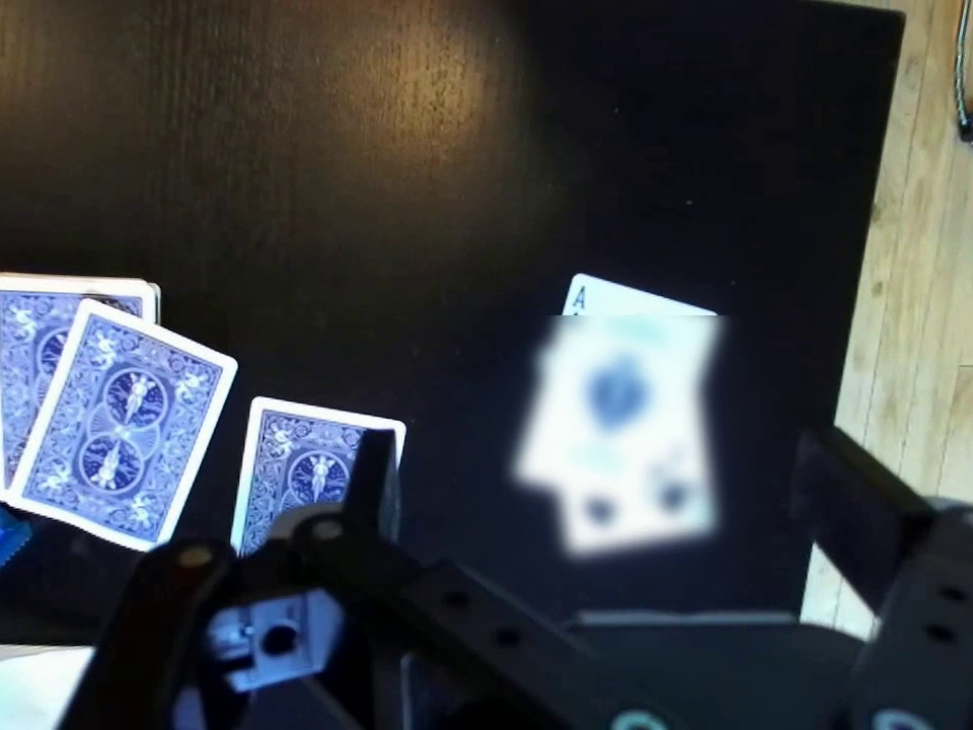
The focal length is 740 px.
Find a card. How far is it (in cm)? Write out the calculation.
Pixel: (138, 391)
Edge pixels: (85, 529), (161, 327)
Size in pixels = sqrt((161 - 85)^2 + (529 - 327)^2) = 216 px
True size ≈ 9.1 cm
Depth = focal length * true size / size in pixels = 740 * 9.1 / 216 = 31.2 cm
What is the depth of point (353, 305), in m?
0.306
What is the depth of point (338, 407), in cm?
31.0
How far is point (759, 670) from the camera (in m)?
0.088
